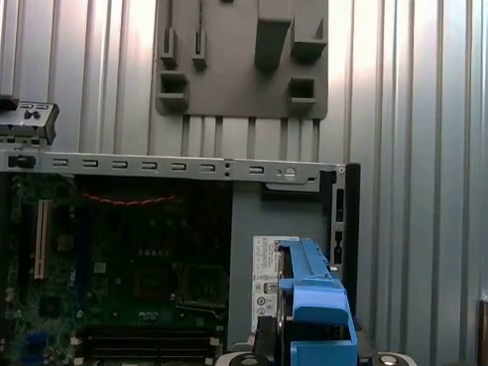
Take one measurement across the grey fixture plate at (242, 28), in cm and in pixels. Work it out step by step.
Physical size ≈ 20.6 cm
Edge pixels: (156, 27), (328, 29)
Size in the image = √((328 − 156)² + (29 − 27)²) = 172 px
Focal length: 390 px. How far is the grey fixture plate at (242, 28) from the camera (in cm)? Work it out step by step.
Depth = focal length × physical size ÷ size in the image = 390 × 20.6 ÷ 172 = 46.7 cm
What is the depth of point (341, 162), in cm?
49.2
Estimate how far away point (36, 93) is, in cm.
46.0
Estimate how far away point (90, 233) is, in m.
0.440
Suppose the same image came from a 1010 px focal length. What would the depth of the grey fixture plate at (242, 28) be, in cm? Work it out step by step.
Depth = focal length × physical size ÷ size in the image = 1010 × 20.6 ÷ 172 = 121.0 cm
